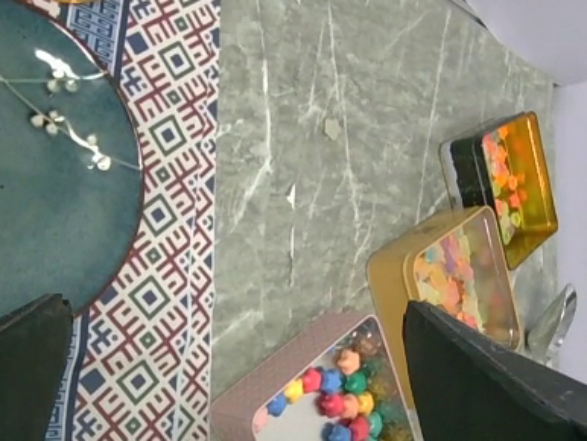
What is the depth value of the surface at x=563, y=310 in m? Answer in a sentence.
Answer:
The distance between the lens and the surface at x=563, y=310 is 0.842 m.
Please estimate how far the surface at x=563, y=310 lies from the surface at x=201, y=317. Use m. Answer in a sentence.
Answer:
In the real scene, the surface at x=563, y=310 and the surface at x=201, y=317 are separated by 0.588 m, point to point.
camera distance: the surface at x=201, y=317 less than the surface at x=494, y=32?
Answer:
yes
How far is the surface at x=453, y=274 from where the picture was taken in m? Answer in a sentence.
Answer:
Along the camera's viewing axis, the surface at x=453, y=274 is 0.707 m out.
